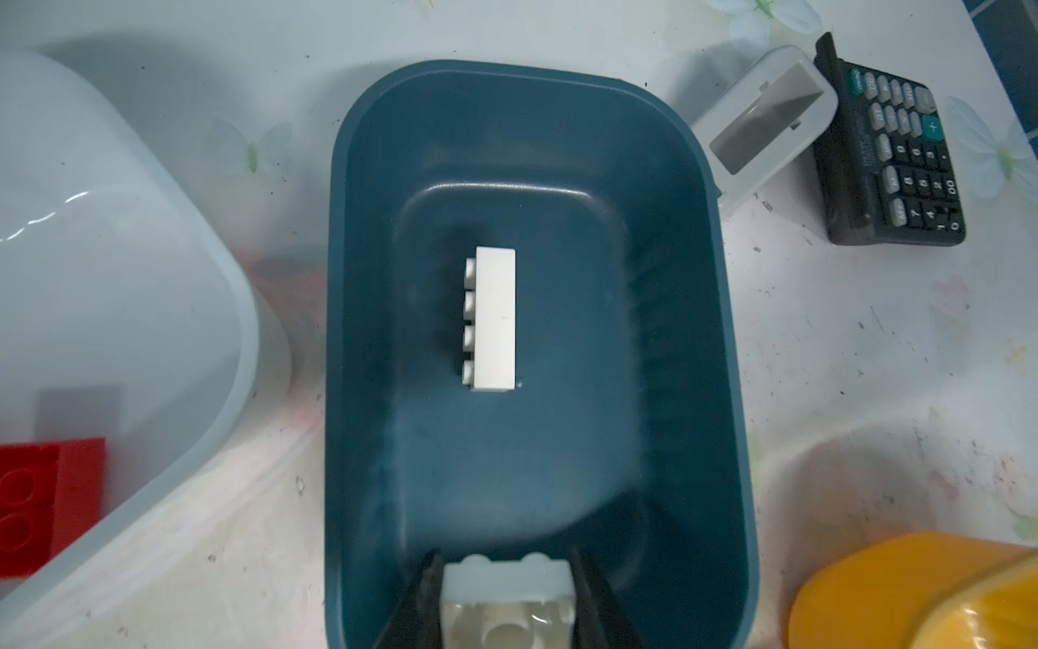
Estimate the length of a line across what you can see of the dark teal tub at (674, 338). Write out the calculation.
True span ≈ 16.2 cm
Edges: (327, 355), (736, 355)
Span in the image = 736 − 327 = 409 px
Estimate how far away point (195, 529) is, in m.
0.171
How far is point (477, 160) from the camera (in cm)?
19.8
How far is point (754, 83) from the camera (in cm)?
20.6
